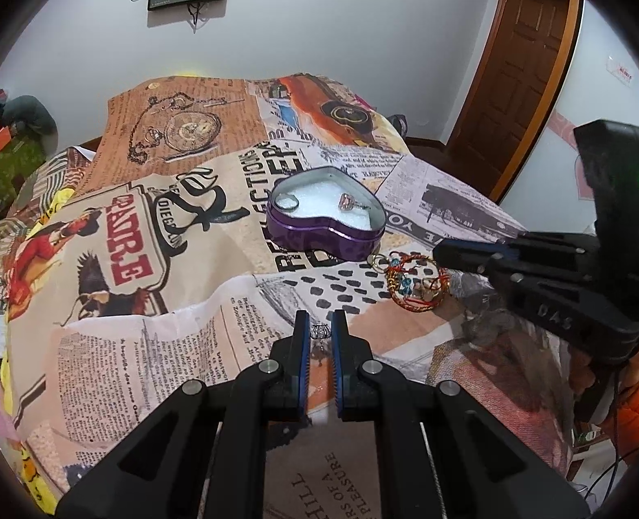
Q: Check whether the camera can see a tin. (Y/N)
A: Y
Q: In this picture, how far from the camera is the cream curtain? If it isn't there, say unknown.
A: unknown
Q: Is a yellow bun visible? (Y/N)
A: N
